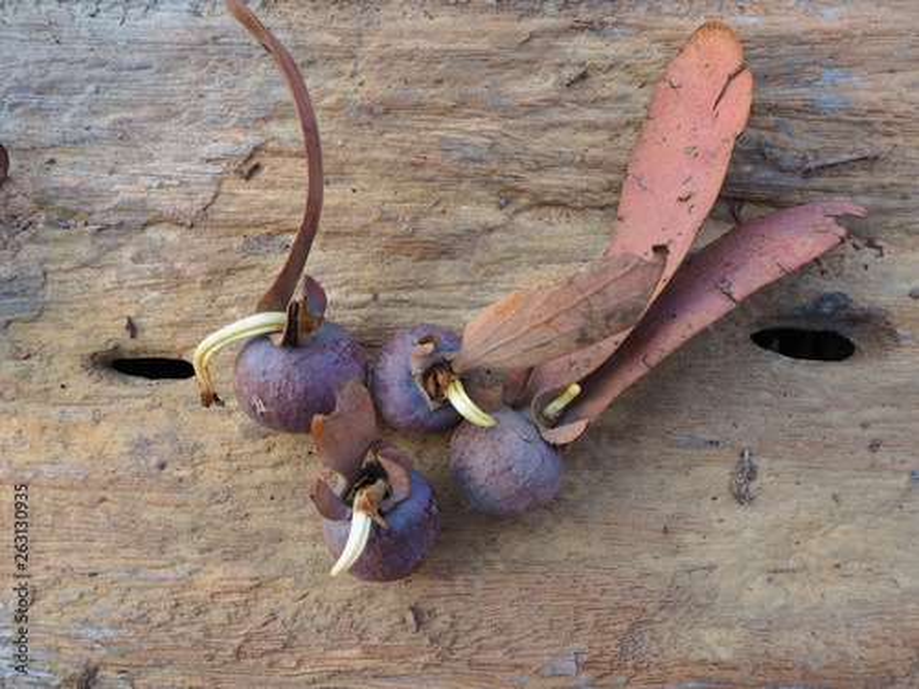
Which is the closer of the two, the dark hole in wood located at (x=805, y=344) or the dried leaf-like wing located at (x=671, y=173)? The dried leaf-like wing is nearer the lens.
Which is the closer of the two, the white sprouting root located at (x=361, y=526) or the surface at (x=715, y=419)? The white sprouting root located at (x=361, y=526) is nearer the lens.
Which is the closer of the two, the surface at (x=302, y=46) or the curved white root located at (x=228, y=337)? The curved white root located at (x=228, y=337) is nearer the lens.
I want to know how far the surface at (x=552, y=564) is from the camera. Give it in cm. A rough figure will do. It's roughly 26 centimeters from the lens.
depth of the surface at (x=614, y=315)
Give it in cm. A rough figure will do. I'd say 21 centimeters.
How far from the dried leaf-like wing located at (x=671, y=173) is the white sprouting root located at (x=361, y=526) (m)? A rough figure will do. The distance is about 0.10 meters.
